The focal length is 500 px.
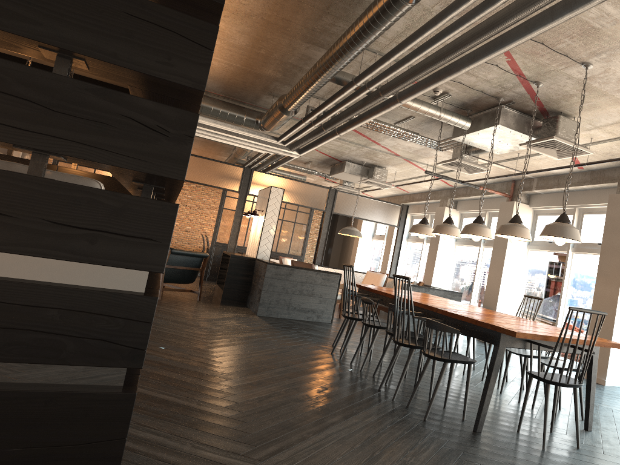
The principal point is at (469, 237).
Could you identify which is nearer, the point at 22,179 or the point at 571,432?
the point at 22,179

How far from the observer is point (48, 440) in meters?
1.87

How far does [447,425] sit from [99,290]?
250cm

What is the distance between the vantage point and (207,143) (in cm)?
1133

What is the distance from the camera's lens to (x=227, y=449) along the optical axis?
2655 millimetres

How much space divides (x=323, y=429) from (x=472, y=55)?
9.21ft

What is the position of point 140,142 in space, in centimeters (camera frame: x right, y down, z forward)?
(-131, -38, 200)

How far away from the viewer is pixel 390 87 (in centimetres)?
466

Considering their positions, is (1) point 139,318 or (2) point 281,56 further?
(2) point 281,56

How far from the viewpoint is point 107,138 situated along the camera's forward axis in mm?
1944

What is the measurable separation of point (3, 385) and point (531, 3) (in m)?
2.98

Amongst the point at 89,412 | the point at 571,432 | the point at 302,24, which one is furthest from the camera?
the point at 302,24

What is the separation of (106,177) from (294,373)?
3.82 metres

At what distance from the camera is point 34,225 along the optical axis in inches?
72.4

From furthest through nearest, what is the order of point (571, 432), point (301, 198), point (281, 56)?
point (301, 198), point (281, 56), point (571, 432)

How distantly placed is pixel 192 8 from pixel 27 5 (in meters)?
0.58

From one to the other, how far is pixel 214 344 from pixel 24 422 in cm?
346

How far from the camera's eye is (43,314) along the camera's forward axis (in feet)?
6.09

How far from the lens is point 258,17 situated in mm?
4564

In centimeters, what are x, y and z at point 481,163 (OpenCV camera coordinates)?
(19, -129, 870)

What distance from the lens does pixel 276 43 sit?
507 centimetres

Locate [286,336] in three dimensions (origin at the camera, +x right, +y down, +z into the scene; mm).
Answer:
(-2307, 1243, 6339)

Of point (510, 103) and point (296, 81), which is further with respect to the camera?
point (296, 81)
